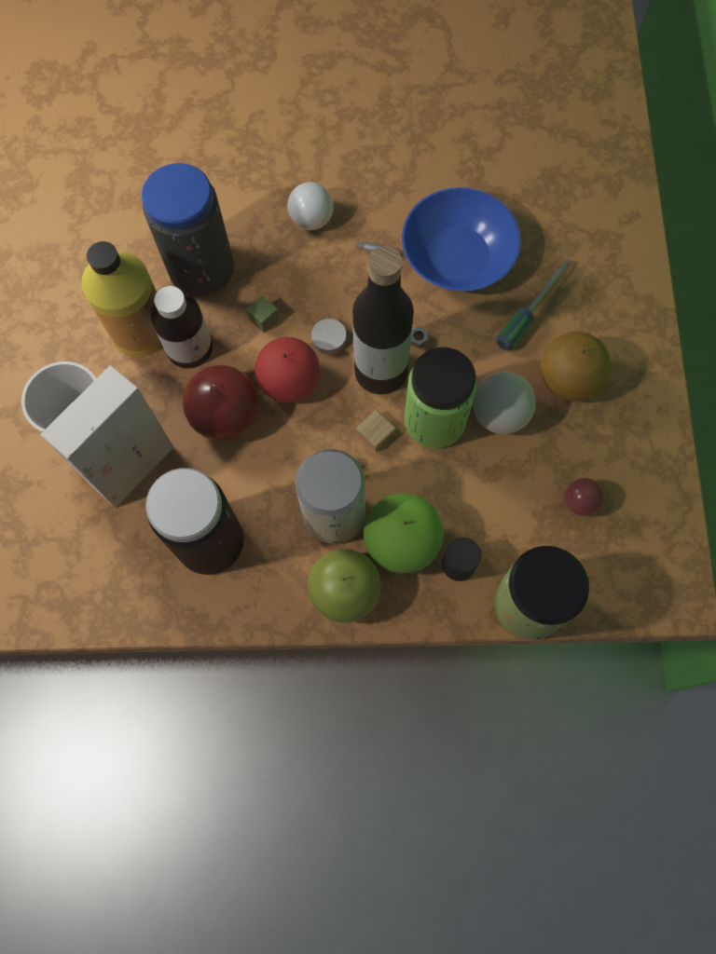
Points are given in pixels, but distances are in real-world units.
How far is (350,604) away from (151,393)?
33.9 cm

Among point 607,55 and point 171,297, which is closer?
point 171,297

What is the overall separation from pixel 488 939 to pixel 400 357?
98.1 cm

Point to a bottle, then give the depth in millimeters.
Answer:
(382, 325), 863 millimeters

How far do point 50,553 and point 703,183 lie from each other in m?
1.030

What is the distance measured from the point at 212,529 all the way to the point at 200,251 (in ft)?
1.042

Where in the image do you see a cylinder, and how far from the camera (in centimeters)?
(461, 559), 90.0 centimeters

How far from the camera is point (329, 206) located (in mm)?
1039

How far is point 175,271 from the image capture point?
997mm

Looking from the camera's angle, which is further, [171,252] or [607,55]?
[607,55]

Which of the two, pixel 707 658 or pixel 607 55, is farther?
pixel 707 658

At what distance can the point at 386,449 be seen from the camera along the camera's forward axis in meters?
0.989

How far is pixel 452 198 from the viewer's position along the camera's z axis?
1.054 meters

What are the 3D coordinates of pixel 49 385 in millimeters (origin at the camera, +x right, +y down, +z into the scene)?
(-317, -95, 933)

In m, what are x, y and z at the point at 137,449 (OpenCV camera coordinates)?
(-0.224, -0.028, 0.920)

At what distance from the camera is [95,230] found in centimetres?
107.6

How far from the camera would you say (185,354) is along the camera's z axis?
3.233ft

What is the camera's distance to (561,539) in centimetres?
95.6

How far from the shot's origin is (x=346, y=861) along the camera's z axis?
1.444 meters
